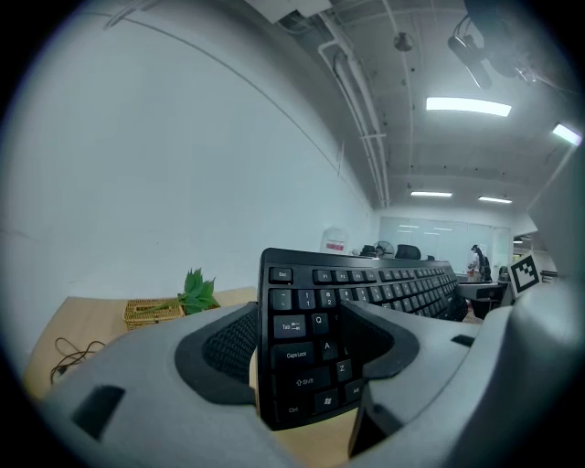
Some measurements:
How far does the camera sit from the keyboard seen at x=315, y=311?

0.11 meters.

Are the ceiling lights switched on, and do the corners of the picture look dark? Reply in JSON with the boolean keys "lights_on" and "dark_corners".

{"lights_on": true, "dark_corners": true}

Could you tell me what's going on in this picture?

A gripper is holding a black keyboard upright above a light wooden table in a white-walled room, with a woven basket, green leaves and a thin cable off to the left.

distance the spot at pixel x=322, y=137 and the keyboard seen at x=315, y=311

1.82 meters.

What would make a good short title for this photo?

Gripper Holding a Black Keyboard

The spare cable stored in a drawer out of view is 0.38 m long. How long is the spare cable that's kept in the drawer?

The spare cable in the drawer is 0.38 m long.

